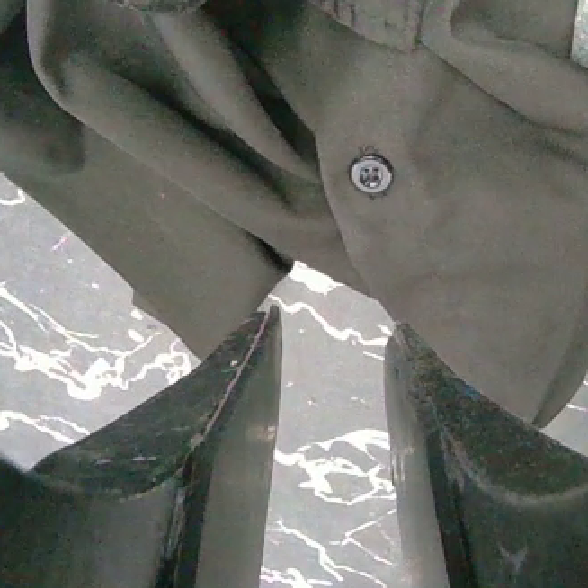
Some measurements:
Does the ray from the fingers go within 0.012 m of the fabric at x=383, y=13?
No
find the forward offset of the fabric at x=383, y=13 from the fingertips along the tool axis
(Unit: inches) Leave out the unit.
3.4
